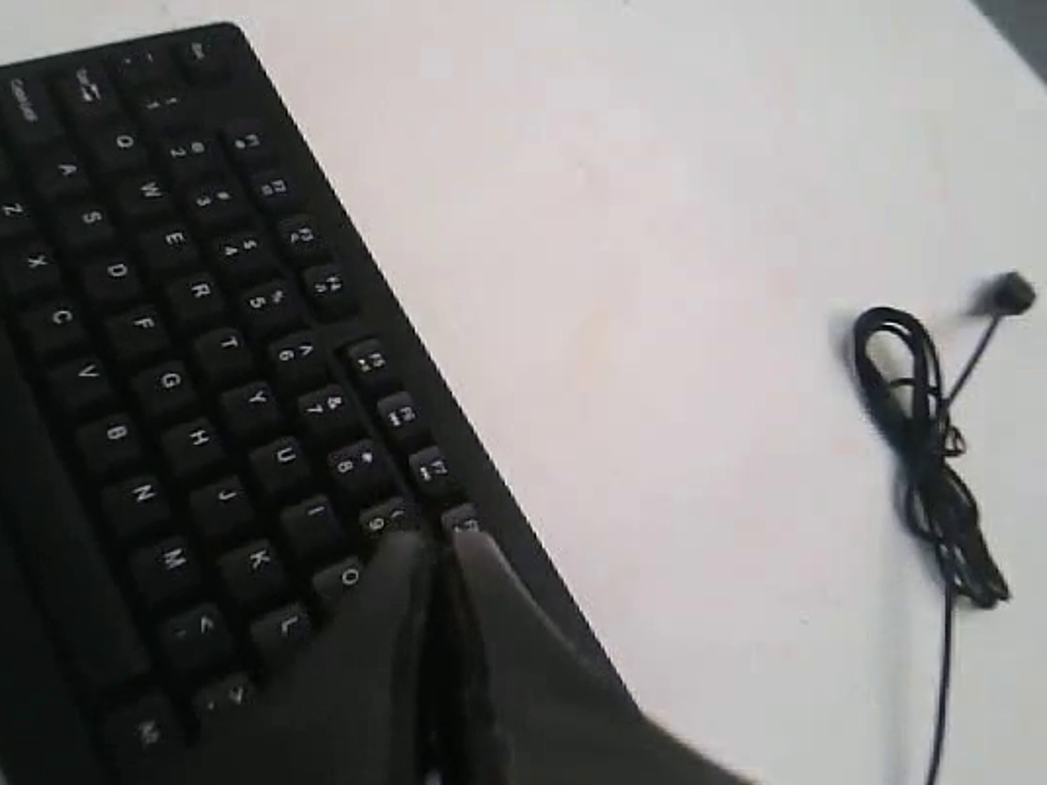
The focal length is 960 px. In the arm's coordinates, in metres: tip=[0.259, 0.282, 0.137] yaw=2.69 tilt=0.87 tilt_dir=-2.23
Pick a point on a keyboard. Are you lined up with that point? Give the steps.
Keyboard: pixel (153, 398)
Spot straight below the gripper: (271, 776)
Error right in the picture ≈ -0.042 m
Error up in the picture ≈ 0.092 m
Picture right, in the arm's axes = (cos(yaw), sin(yaw)) = (cos(2.69), sin(2.69)) = (-0.900, 0.436)
Picture up, in the arm's axes = (-sin(yaw), cos(yaw)) = (-0.436, -0.900)
Move = error right × picture right + error up × picture up = -0.042 × (-0.900, 0.436) + 0.092 × (-0.436, -0.900) = (-0.002, -0.101) m
Target = tip + move = (0.259, 0.282) + (-0.002, -0.101) = (0.257, 0.181) m
Distance to move = √((-0.002)² + (-0.101)²) = 0.101 m
Lined up (within 0.02 m)? 0.101 ≥ 0.02, so no
